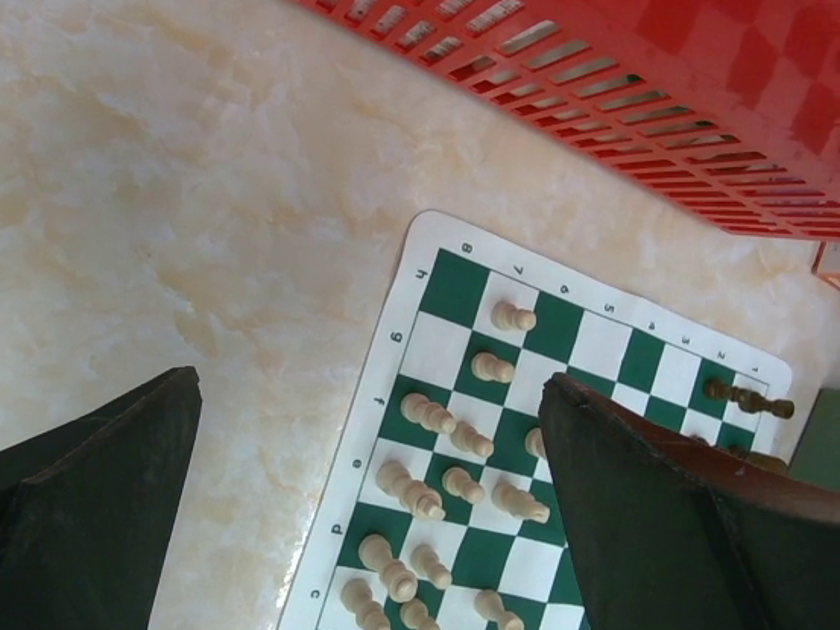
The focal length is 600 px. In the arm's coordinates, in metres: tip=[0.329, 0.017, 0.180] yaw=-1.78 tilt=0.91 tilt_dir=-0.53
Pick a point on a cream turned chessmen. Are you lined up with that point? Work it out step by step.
Cream turned chessmen: at (372, 621)
Going straight down, the gripper lands at: (247, 344)
Error right in the picture: about 0.059 m
Error up in the picture: about -0.144 m
Picture right, in the arm's axes = (cos(yaw), sin(yaw)) = (cos(-1.78), sin(-1.78)) = (-0.208, -0.978)
Picture up, in the arm's axes = (-sin(yaw), cos(yaw)) = (0.978, -0.208)
Move = error right * picture right + error up * picture up = 0.059 * (-0.208, -0.978) + (-0.144) * (0.978, -0.208) = (-0.153, -0.028) m
Target = tip + move = (0.329, 0.017) + (-0.153, -0.028) = (0.176, -0.011) m
Length of the move = sqrt((-0.153)^2 + (-0.028)^2) = 0.156 m
Lined up (within 0.02 m)? 0.156 >= 0.02, so no
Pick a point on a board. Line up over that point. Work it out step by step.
Board: at (643, 355)
Going straight down, the gripper lands at: (247, 344)
Error right in the picture: about 0.261 m
Error up in the picture: about -0.015 m
Picture right, in the arm's axes = (cos(yaw), sin(yaw)) = (cos(-1.78), sin(-1.78)) = (-0.208, -0.978)
Picture up, in the arm's axes = (-sin(yaw), cos(yaw)) = (0.978, -0.208)
Move = error right * picture right + error up * picture up = 0.261 * (-0.208, -0.978) + (-0.015) * (0.978, -0.208) = (-0.069, -0.252) m
Target = tip + move = (0.329, 0.017) + (-0.069, -0.252) = (0.260, -0.235) m
Length of the move = sqrt((-0.069)^2 + (-0.252)^2) = 0.261 m
Lined up before moving (within 0.02 m)? 0.261 >= 0.02, so no
